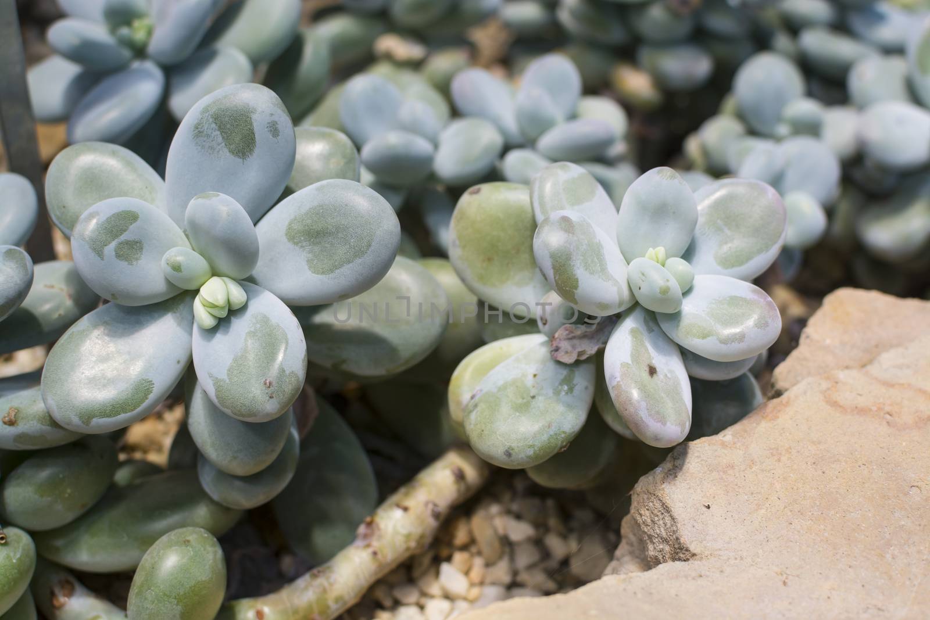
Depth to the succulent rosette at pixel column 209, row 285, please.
12.4 inches
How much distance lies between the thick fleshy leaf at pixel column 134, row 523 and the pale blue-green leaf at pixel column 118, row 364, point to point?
2.2 inches
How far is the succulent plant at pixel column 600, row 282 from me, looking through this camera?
12.6 inches
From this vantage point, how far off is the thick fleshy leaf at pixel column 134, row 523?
13.7 inches
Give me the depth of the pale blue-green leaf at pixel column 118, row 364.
12.4 inches
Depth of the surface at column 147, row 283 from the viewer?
12.3 inches
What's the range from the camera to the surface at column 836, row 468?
12.8 inches
